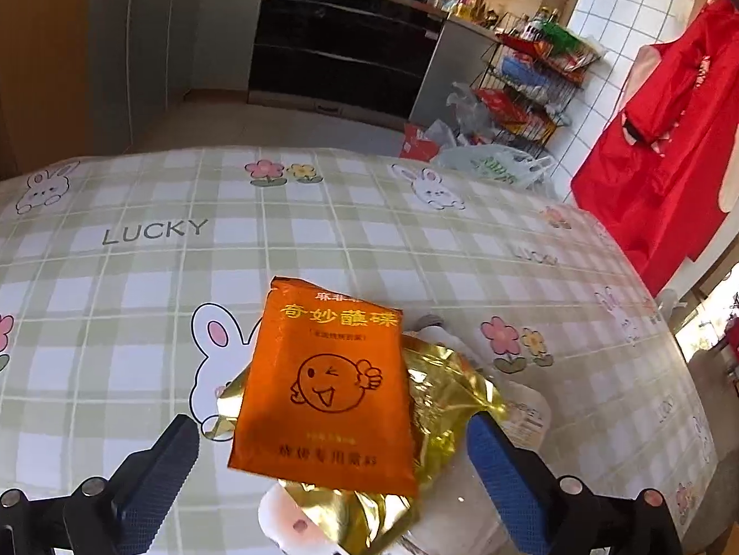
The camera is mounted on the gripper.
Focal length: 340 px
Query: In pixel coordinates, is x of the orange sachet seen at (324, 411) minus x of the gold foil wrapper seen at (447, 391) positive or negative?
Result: Negative
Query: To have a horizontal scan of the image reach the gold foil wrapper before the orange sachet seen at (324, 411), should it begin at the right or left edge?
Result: Right
